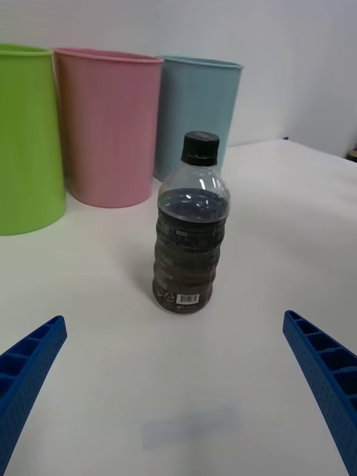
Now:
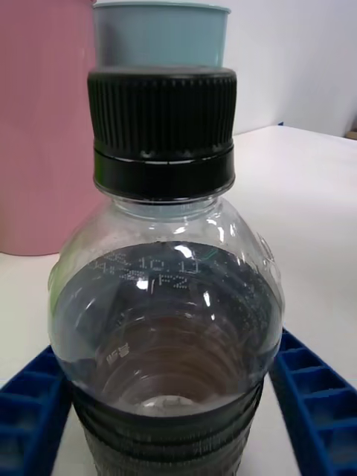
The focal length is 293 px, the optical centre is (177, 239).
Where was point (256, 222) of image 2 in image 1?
[246, 205]
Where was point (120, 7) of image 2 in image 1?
[176, 62]
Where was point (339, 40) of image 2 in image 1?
[343, 74]
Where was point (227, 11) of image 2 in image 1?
[242, 67]
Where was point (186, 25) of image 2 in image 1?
[214, 76]
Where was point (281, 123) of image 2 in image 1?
[286, 138]
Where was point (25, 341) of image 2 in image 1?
[107, 245]
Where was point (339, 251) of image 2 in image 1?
[294, 227]
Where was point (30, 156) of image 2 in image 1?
[116, 146]
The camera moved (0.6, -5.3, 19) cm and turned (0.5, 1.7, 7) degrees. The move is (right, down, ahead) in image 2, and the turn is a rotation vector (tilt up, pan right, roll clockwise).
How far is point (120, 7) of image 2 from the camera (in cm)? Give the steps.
In image 1: (176, 62)
Lens distortion: small
With the camera's turn undone = (176, 62) rotated by (-0.5, -1.7, -7) degrees = (146, 67)
Disparity in y = 67 - 7 = 60 px
Pixels from centre = 67 - 239 = -172 px
Depth = (focal length * move down - pixels from centre * move ahead) / disparity = (293 * (-5.3) - (-172) * 19) / 60 = (-1552.9 - (-3268)) / 60 = 1715.1 / 60 = 28.6 cm
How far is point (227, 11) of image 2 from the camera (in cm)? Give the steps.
In image 1: (242, 67)
Lens distortion: small
With the camera's turn undone = (242, 67) rotated by (-0.5, -1.7, -7) degrees = (212, 65)
Disparity in y = 65 - 11 = 54 px
Pixels from centre = 65 - 239 = -174 px
Depth = (focal length * move down - pixels from centre * move ahead) / disparity = (293 * (-5.3) - (-174) * 19) / 54 = (-1552.9 - (-3306)) / 54 = 1753.1 / 54 = 32.5 cm
